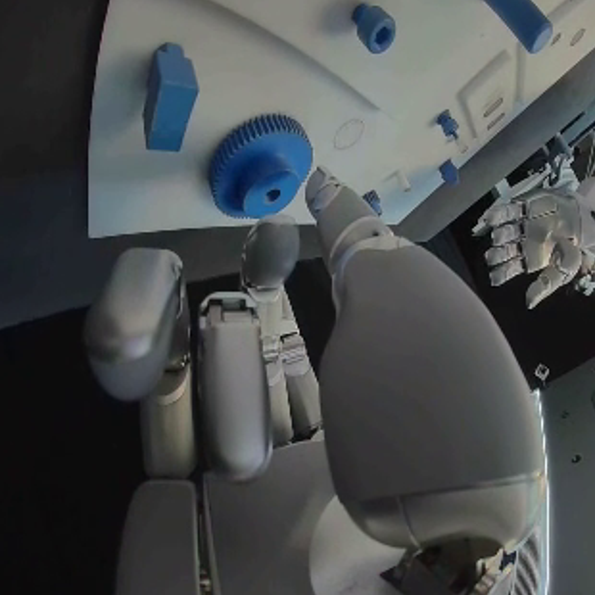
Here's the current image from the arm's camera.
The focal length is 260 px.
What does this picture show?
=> A grey robotic hand reaches toward a white surface holding several blue parts, including a gear, with another robotic hand off to the right.
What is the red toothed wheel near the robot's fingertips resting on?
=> It's blue, not red, and rests on a white surface.
Find the depth of the spot at pixel (352, 164). (in centimeters) Roughly is fine. Number only.
=> 19
